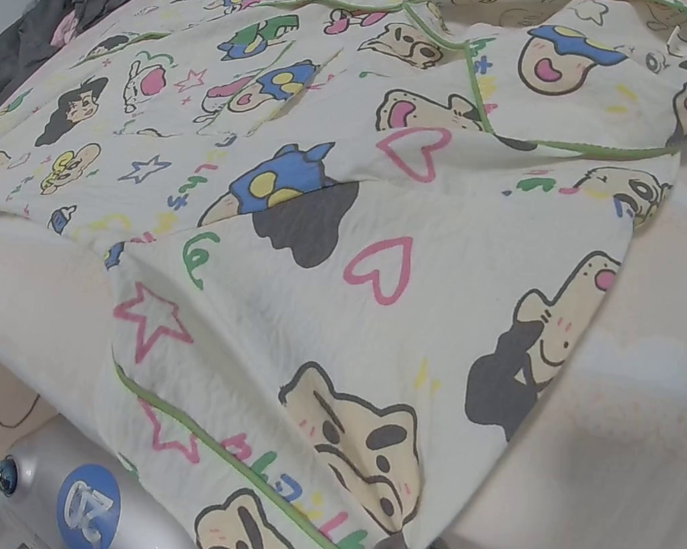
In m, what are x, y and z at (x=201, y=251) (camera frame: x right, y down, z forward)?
(-0.047, -0.009, 0.114)

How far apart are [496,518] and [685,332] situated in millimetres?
83

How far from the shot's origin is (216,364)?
99 millimetres

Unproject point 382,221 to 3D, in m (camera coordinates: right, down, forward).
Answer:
(0.011, -0.016, 0.105)

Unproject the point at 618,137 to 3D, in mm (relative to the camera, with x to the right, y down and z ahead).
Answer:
(97, -57, 103)

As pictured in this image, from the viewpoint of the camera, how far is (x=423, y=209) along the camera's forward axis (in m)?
0.104

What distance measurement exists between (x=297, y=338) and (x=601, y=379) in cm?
8.5

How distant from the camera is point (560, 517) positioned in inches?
2.42

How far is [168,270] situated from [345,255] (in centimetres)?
5.9

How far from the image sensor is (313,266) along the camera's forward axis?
0.343ft

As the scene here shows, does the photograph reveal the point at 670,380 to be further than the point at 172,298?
No

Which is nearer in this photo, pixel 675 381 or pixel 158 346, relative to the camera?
pixel 675 381

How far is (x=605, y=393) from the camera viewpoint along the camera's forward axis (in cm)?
7.1

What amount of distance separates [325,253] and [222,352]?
42 mm

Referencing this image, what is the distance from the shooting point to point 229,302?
10.2cm

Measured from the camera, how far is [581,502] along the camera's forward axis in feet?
0.201

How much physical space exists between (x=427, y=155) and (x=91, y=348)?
0.476 ft

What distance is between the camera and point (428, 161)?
108 millimetres

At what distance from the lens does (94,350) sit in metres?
0.125

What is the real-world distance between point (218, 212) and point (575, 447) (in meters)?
0.132
